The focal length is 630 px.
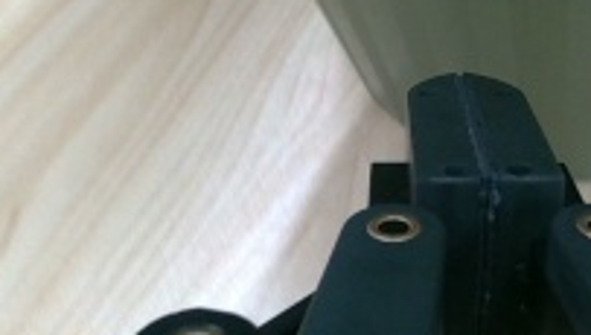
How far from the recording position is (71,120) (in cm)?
23.5

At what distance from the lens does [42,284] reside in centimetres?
20.4

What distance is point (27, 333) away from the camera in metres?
0.198

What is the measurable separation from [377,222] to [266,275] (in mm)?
108

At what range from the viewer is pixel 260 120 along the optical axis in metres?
0.207

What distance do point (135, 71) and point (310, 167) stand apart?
8.4cm

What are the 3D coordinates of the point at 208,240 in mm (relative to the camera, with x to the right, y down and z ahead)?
(-24, 21, 192)

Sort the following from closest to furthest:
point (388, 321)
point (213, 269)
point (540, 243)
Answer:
1. point (388, 321)
2. point (540, 243)
3. point (213, 269)

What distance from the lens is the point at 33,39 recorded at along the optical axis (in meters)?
0.266

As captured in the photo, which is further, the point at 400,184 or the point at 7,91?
the point at 7,91

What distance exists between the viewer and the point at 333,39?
0.215 meters

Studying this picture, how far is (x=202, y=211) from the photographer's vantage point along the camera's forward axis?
0.198 metres

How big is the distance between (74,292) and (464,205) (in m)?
0.147

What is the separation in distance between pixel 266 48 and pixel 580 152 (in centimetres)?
11.5

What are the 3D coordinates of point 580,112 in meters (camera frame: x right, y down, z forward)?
(0.065, -0.012, 0.135)

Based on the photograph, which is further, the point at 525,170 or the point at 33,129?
the point at 33,129

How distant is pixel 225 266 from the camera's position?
0.186 meters

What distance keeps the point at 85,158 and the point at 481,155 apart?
0.166 m

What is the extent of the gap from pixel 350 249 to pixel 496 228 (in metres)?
0.023

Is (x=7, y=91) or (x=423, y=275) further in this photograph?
(x=7, y=91)

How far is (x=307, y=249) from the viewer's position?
18.0 centimetres

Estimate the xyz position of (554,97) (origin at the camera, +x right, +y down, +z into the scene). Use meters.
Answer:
(0.057, -0.015, 0.132)

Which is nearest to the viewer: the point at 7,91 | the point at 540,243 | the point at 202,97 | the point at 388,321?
the point at 388,321
